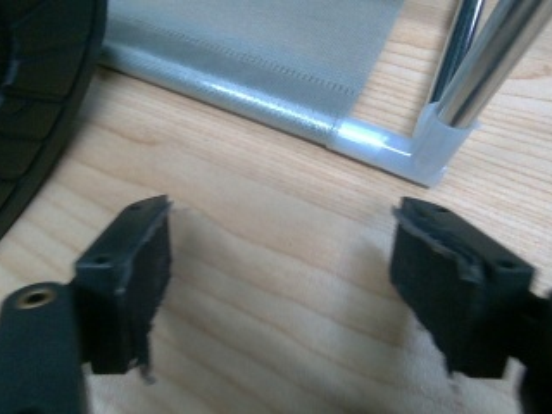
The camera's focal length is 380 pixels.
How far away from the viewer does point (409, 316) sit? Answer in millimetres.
Looks like 106 mm.
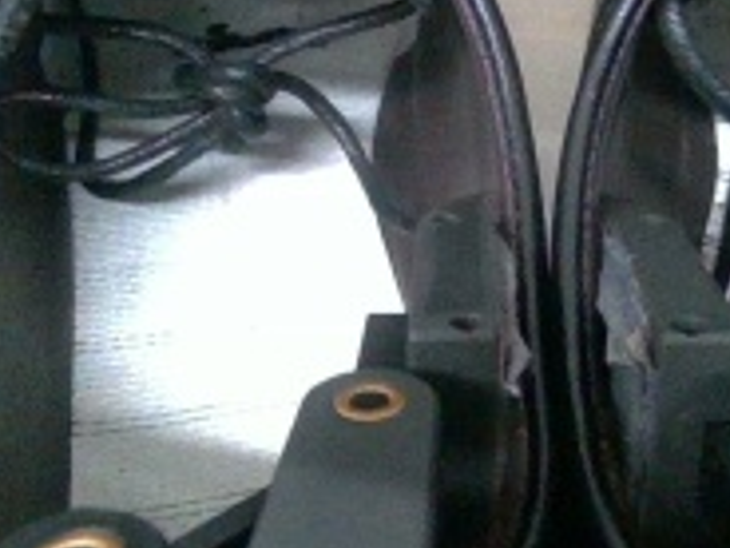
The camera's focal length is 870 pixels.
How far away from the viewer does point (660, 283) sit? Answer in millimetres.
Looks like 83 mm.
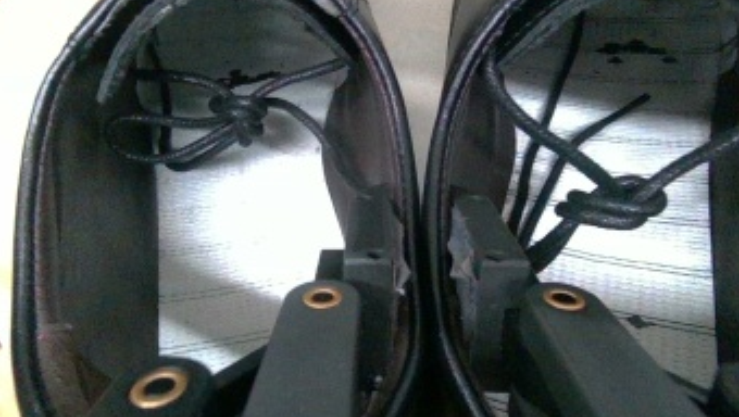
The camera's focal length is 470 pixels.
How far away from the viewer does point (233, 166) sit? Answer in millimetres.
Looks like 215 mm.
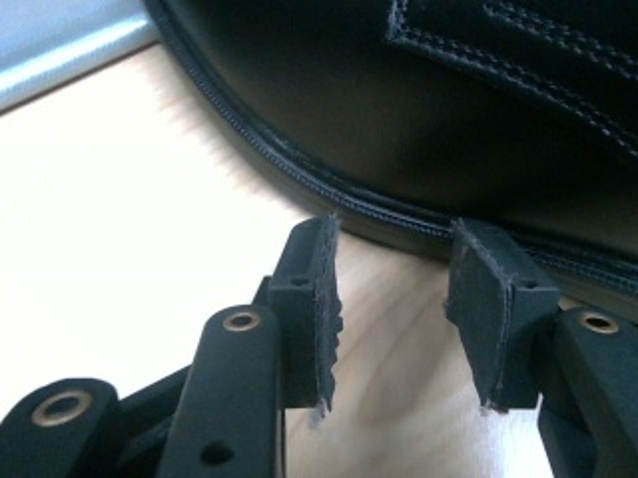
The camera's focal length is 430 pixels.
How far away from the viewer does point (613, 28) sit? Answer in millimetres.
Looks like 62 mm.
